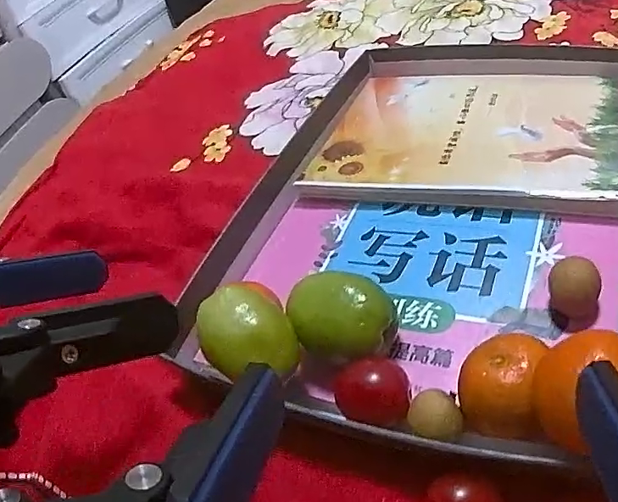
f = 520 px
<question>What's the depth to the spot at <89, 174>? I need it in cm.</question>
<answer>48.0 centimetres</answer>
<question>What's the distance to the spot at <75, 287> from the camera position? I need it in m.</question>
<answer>0.213 metres</answer>
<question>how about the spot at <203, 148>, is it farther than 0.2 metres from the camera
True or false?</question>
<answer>true</answer>
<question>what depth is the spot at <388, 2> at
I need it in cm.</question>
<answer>51.8 centimetres</answer>
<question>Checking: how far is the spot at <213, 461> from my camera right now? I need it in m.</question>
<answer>0.088 metres</answer>
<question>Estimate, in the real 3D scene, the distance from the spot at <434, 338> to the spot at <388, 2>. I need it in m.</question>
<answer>0.422 metres</answer>
